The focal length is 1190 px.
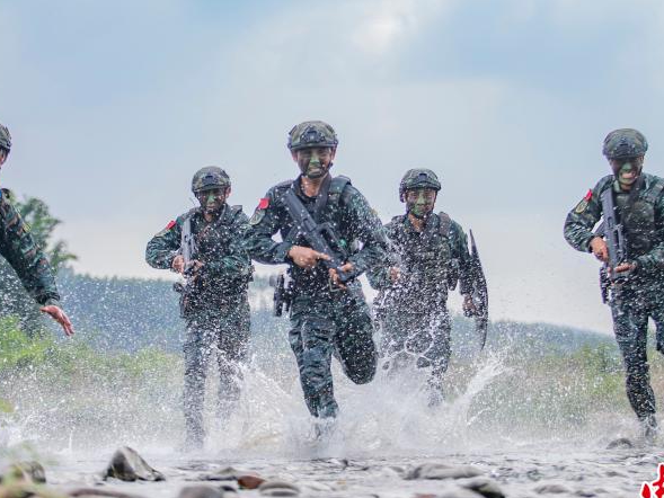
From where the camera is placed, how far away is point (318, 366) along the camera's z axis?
8233 mm

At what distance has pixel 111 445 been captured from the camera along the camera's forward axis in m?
10.4

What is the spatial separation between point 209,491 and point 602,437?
23.8ft

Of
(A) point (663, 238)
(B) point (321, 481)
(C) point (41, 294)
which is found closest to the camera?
(B) point (321, 481)

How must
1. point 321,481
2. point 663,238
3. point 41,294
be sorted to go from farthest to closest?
point 663,238, point 41,294, point 321,481

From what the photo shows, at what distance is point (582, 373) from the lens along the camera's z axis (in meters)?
18.3

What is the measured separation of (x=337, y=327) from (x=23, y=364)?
13.2m

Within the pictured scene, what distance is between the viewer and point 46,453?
7.47 meters

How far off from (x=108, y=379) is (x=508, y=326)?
31.9 feet

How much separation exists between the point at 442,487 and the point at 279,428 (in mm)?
4083

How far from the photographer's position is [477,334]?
11596mm

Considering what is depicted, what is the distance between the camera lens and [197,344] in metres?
10.1

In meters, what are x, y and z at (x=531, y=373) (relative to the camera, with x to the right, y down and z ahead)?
(3.01, 1.88, 17.99)

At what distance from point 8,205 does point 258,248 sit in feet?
6.03

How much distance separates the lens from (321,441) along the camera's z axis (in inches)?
322

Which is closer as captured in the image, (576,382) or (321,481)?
(321,481)

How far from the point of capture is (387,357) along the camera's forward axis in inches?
424

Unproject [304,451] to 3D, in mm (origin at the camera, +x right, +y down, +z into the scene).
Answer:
(-185, 1384, 8115)

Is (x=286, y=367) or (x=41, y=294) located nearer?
(x=41, y=294)

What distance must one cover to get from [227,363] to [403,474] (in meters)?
4.40

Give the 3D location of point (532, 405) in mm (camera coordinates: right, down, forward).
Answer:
(2582, 2010, 15330)

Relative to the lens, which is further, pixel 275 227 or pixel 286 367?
pixel 286 367

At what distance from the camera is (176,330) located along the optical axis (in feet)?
152
